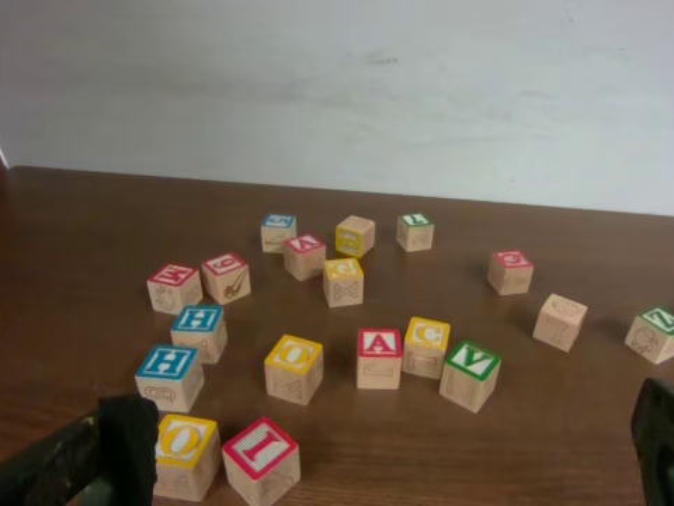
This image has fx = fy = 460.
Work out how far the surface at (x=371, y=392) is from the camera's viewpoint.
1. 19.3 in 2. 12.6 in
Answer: 2
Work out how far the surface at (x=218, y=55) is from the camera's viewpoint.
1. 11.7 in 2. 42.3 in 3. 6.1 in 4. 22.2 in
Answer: 4
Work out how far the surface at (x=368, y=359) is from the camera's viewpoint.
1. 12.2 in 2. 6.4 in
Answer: 1
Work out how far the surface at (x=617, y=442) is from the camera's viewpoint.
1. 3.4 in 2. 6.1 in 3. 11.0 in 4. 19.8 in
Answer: 3
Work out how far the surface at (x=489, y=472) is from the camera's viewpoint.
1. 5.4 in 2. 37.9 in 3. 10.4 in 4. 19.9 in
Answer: 3
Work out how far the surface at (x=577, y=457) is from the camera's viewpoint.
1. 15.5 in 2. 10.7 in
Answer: 2
